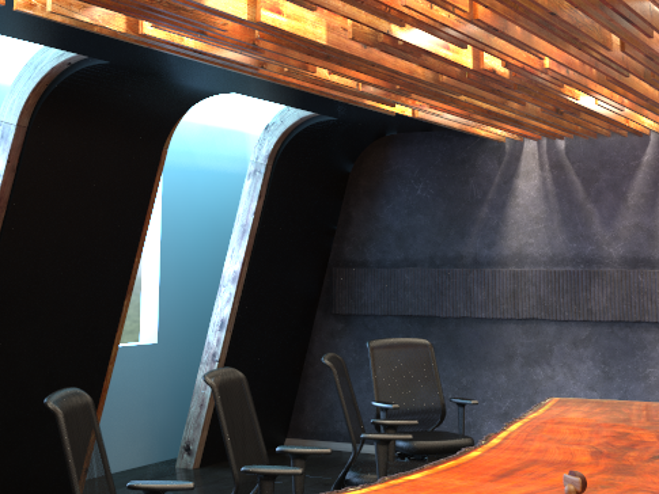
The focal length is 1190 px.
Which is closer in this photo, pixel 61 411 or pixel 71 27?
pixel 61 411

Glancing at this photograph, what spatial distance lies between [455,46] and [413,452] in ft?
10.1

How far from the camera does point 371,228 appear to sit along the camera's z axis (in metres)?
12.1

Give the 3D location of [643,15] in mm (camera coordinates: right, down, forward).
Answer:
(1490, -1086, 5582)

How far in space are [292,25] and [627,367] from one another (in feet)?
20.0

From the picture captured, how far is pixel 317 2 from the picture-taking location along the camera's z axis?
5293 millimetres

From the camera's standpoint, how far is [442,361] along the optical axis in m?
11.7

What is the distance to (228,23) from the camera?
6.07 meters

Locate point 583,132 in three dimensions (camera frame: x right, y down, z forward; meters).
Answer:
(2.25, -1.01, 10.59)

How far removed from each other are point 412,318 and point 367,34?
5.91m

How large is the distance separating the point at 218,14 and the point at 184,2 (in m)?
0.29

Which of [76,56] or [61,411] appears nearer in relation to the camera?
[61,411]

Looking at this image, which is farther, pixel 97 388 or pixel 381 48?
pixel 97 388

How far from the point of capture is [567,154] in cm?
1118

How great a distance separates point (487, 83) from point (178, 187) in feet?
15.2

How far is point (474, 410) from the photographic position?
38.0 feet

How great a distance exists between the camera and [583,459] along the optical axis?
6.24 m

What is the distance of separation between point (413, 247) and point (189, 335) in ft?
7.63

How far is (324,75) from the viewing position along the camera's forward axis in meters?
7.49

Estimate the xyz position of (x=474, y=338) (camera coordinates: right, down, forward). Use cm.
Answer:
(136, 83, 1159)

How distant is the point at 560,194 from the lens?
36.8 ft

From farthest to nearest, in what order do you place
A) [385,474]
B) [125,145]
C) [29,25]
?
[125,145] > [385,474] > [29,25]

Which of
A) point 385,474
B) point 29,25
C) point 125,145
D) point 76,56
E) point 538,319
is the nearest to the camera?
point 29,25
